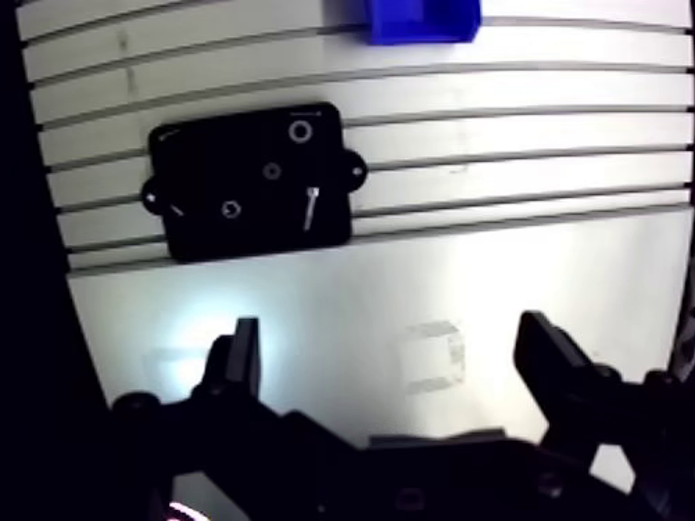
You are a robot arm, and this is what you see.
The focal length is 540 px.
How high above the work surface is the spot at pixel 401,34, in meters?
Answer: ~0.029 m
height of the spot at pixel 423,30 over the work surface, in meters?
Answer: ~0.024 m
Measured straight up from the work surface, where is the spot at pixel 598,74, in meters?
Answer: ~0.000 m
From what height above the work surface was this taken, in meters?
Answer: ~0.555 m
